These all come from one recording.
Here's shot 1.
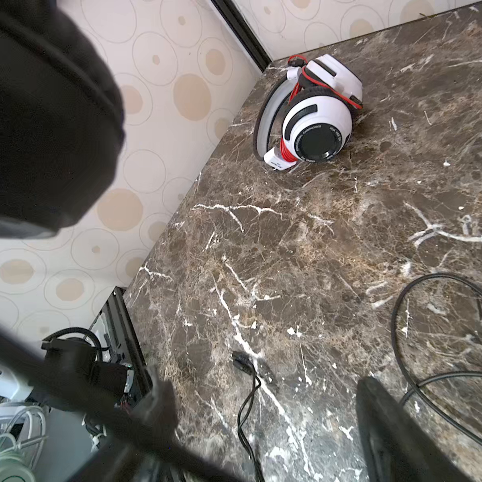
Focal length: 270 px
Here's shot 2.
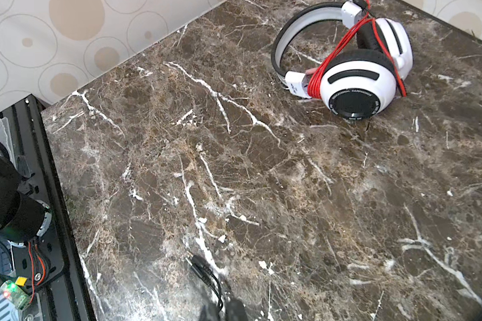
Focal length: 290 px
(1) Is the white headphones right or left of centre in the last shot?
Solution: Right
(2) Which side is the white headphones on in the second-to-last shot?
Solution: Right
